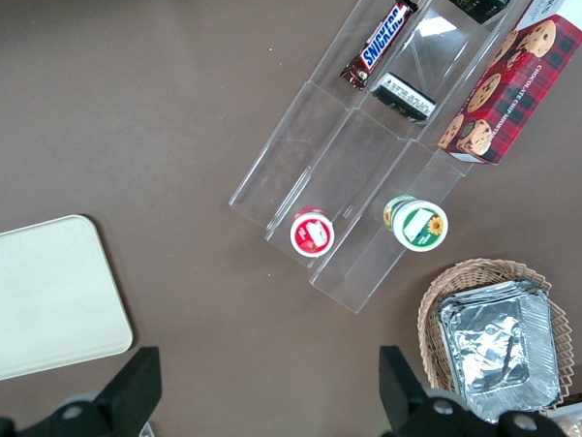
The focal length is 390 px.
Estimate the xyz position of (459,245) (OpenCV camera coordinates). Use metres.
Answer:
(0.275, 0.044, 0.624)

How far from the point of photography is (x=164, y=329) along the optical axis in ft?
2.182

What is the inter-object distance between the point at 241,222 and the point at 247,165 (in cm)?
9.3

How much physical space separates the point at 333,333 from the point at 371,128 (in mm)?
347

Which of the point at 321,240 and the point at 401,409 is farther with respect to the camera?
the point at 321,240

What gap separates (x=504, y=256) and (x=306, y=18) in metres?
0.487

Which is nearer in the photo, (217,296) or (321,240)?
(321,240)

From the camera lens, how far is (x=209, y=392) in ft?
2.246

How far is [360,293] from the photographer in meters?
0.598

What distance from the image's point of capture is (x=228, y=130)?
60.1 cm

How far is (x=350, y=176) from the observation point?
0.613 meters

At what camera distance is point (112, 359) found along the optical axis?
67.9 centimetres

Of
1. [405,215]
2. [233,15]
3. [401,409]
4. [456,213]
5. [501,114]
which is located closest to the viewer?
[401,409]

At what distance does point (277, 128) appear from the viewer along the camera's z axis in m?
0.597

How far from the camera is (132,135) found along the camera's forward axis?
60.7 centimetres

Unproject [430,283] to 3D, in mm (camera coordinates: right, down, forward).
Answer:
(231, 108, 635)

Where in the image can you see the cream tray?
[39,297]

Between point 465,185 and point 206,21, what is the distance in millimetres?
467
